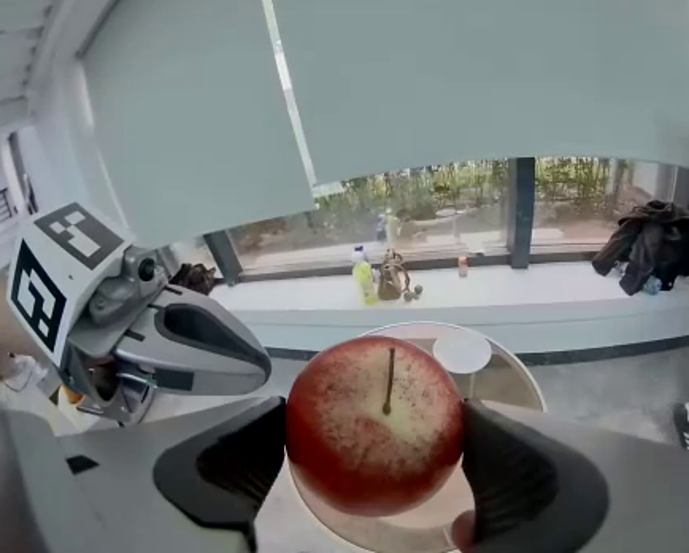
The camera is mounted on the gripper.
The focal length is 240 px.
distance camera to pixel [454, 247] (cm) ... 116.4
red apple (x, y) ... [377, 421]
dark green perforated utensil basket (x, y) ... dark green perforated utensil basket not visible
